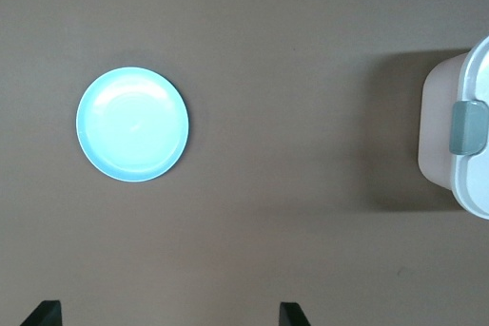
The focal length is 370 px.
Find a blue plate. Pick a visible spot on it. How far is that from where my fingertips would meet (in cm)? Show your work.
Where the fingertips would meet: at (170, 323), depth: about 16.4 cm
Blue plate: at (131, 117), depth: about 61.1 cm
Ahead = object depth - fingertip depth = 61.1 - 16.4 = 44.7 cm
Right of the fingertips: about -9.1 cm
Down from the fingertips: about -17.2 cm
Total distance = sqrt(ahead^2 + right^2 + down^2) = sqrt(44.7^2 + (-9.1)^2 + (-17.2)^2) = 48.8 cm
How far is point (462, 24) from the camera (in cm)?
55.7
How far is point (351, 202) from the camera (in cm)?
62.1
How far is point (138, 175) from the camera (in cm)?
62.2
